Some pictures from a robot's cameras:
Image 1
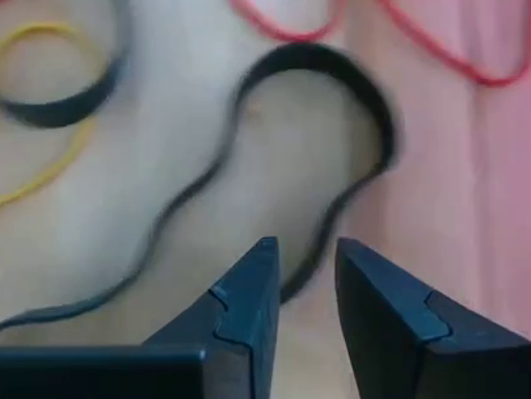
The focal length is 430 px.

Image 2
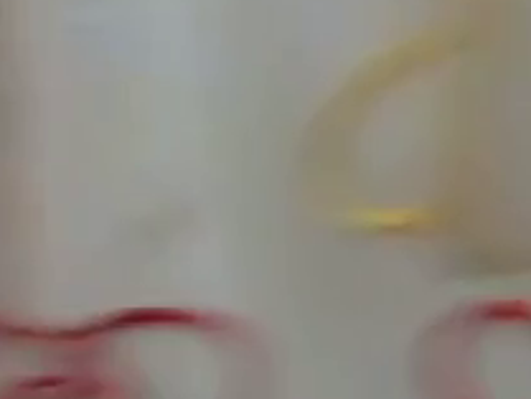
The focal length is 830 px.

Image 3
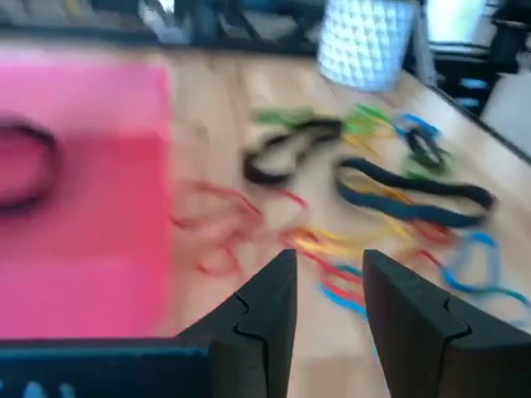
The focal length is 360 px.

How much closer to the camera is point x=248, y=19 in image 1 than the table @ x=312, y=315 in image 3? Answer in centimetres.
7.2 cm
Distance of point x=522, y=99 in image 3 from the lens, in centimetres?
248.0 cm
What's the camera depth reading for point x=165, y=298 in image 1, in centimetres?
12.5 cm
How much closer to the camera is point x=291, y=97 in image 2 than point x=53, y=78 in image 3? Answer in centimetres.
13.5 cm
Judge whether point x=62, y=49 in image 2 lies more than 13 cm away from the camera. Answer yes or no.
yes
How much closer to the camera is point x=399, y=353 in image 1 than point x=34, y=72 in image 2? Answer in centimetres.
14.9 cm
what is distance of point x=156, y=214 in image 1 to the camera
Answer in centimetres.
12.8 cm
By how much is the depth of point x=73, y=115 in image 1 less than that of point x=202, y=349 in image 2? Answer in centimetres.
3.8 cm
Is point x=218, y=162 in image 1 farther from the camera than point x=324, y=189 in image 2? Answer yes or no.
no
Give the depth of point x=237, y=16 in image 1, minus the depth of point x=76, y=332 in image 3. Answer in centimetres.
-5.6 cm
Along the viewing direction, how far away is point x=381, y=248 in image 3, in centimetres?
25.9 cm
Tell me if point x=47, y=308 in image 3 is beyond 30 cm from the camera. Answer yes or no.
no
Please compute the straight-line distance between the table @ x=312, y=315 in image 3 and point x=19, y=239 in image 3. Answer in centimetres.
19.3 cm
